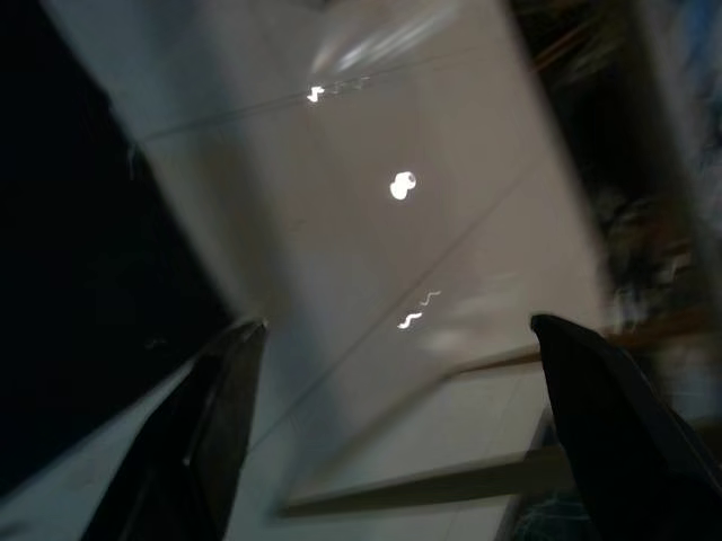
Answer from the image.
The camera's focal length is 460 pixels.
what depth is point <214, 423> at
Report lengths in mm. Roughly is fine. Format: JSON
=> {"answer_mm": 77}
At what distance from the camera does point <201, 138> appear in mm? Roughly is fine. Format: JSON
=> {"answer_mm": 868}
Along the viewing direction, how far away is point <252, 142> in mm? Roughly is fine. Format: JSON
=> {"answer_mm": 930}
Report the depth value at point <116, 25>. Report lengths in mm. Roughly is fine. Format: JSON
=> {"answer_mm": 829}
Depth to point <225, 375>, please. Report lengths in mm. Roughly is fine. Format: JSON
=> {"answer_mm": 85}
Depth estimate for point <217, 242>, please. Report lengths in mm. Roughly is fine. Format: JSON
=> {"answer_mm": 838}
